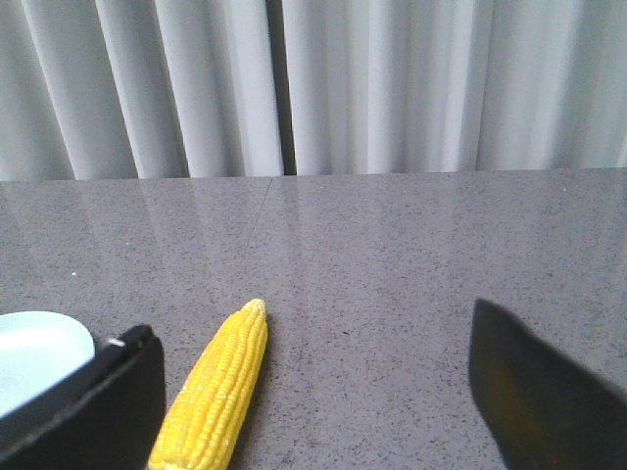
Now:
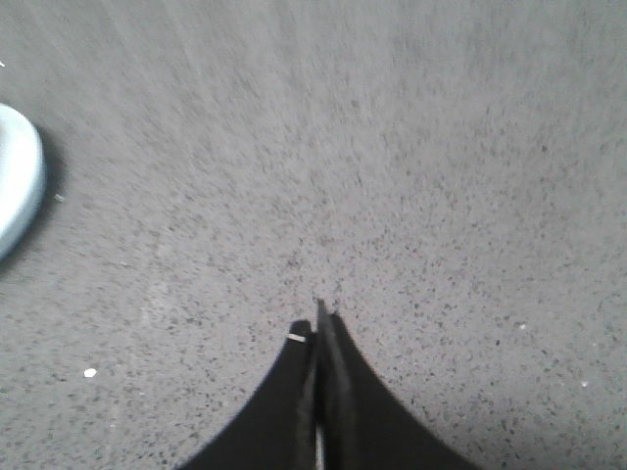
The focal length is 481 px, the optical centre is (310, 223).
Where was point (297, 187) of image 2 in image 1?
[295, 395]
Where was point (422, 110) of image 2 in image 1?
[396, 341]
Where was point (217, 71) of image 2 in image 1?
[242, 295]
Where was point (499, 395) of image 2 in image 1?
out of view
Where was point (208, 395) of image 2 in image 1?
out of view
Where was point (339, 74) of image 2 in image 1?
[335, 306]
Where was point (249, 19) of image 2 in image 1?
[270, 256]
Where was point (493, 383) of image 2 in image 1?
out of view
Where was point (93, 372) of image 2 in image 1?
out of view
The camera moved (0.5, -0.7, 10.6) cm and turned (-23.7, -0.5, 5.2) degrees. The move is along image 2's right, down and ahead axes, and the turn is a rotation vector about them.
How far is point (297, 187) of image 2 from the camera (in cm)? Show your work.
In image 1: (295, 395)
Lens distortion: small
Without the rotation = (295, 395) rotated by (23.7, 0.5, -5.2) degrees = (306, 190)
Disparity in x = 306 - 297 = 9 px, too small to triangulate
Depth: about 30.8 cm
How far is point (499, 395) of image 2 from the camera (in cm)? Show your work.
In image 1: out of view, so can't triangulate
Depth: about 21.8 cm
